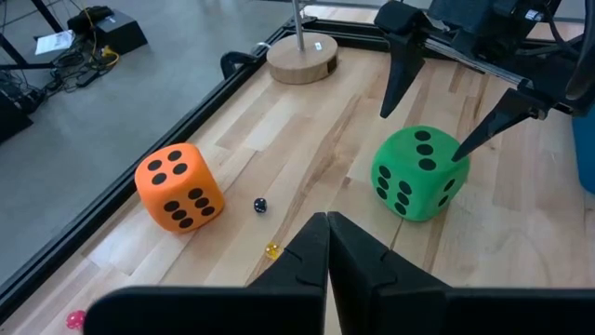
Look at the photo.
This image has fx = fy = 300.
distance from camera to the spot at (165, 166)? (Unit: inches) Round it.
14 in
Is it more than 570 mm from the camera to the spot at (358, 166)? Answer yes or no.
no
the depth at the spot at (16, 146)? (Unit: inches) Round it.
83 in
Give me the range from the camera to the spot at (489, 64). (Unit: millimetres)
253 mm
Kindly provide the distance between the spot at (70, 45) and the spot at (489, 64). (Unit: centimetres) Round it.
361 cm
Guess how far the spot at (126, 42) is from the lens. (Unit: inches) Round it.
110 in
